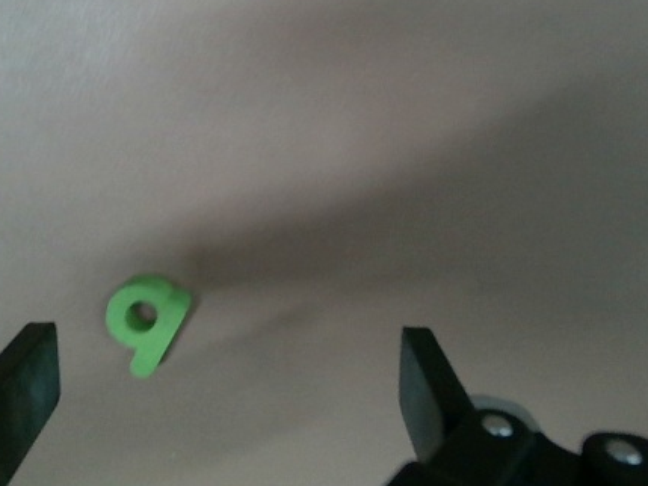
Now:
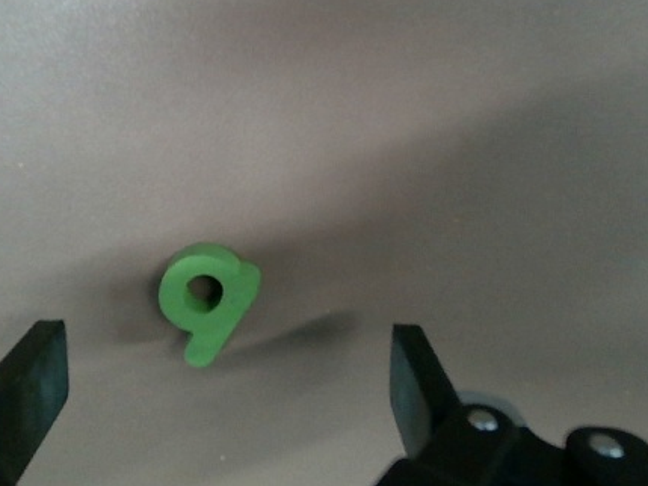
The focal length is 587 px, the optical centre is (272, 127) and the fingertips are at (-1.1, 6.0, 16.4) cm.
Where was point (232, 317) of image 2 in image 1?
[166, 336]
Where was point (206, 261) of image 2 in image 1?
[142, 290]
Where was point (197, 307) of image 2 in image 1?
[137, 327]
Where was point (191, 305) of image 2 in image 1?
[132, 326]
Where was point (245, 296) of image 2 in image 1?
[176, 318]
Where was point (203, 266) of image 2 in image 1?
[139, 294]
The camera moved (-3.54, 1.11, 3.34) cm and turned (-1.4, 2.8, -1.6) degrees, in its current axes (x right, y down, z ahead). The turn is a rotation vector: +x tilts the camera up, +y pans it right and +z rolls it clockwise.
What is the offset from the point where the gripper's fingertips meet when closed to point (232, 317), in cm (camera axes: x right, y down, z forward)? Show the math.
In image 1: (166, 336)
Lens distortion: small
With the camera's turn undone = (166, 336) rotated by (1.4, -2.8, 1.6) degrees = (131, 319)
Disparity in x = 131 - 232 = -101 px
Pixels from centre = 131 - 272 = -141 px
Depth = (focal length * move right - pixels from centre * move ahead) / disparity = (587 * (-3.54) - (-141) * 3.34) / (-101) = (-2077.98 - (-470.94)) / (-101) = -1607.04 / (-101) = 15.9 cm
Right of the camera = (x - centre x) * depth / focal length = (232 - 272) * 15.9 / 587 = -1.1 cm
Down from the camera = (y - centre y) * depth / focal length = (317 - 127) * 15.9 / 587 = 5.1 cm
Offset = (right, down, depth) - fingertips = (-1.1, 5.1, 15.9) - (-1.1, 6.0, 16.4) = (0.0, -0.9, -0.5) cm
Would closing now pinch that exact spot? yes
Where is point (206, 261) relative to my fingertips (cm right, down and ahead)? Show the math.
In image 1: (142, 290)
Lens distortion: small
With the camera's turn undone = (142, 290) rotated by (1.4, -2.8, 1.6) degrees = (108, 272)
Disparity in x = 108 - 206 = -98 px
Pixels from centre = 108 - 272 = -164 px
Depth = (focal length * move right - pixels from centre * move ahead) / disparity = (587 * (-3.54) - (-164) * 3.34) / (-98) = (-2077.98 - (-547.76)) / (-98) = -1530.22 / (-98) = 15.6 cm
Right of the camera = (x - centre x) * depth / focal length = (206 - 272) * 15.6 / 587 = -1.8 cm
Down from the camera = (y - centre y) * depth / focal length = (261 - 127) * 15.6 / 587 = 3.6 cm
Offset = (right, down, depth) - fingertips = (-1.8, 3.6, 15.6) - (-1.1, 6.0, 16.4) = (-0.7, -2.4, -0.8) cm
Would closing now pinch that exact spot? no
